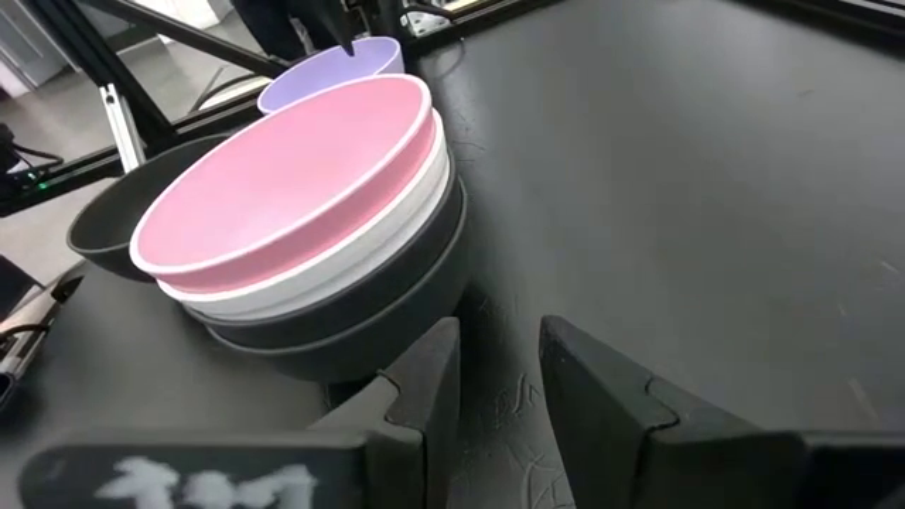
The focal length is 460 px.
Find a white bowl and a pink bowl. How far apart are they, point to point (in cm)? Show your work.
White bowl: at (313, 282), depth ≈ 16.7 cm
Pink bowl: at (284, 190), depth ≈ 27.4 cm
Offset in the image plane ≈ 7.0 cm
Depth offset = 27.4 - 16.7 = 10.7 cm
Total distance = √(offset in the image plane² + depth offset²) = √(7.0² + 10.7²) = 12.8 cm
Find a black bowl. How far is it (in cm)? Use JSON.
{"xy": [102, 228], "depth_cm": 36.9}
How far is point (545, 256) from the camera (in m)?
0.289
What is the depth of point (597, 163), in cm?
33.9
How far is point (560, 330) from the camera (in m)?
0.096
